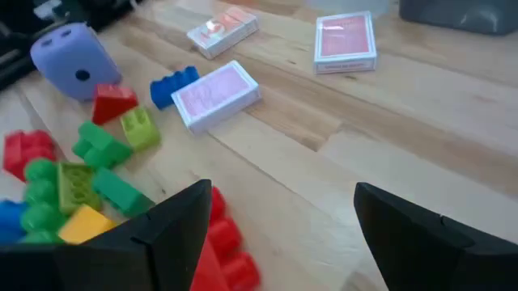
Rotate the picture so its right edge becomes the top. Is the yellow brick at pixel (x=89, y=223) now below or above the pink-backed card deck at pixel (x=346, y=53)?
Below.
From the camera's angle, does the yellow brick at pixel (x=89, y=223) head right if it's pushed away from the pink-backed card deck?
No.
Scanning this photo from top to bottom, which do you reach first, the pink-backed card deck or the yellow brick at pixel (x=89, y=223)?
The pink-backed card deck.
